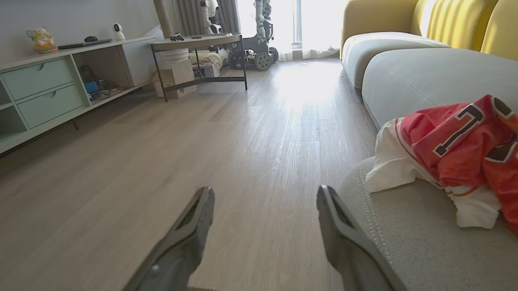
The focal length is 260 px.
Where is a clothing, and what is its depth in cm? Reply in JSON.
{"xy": [460, 146], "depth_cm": 27.9}
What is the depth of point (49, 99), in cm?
150.4
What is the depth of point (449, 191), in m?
0.289
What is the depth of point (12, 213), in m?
1.043
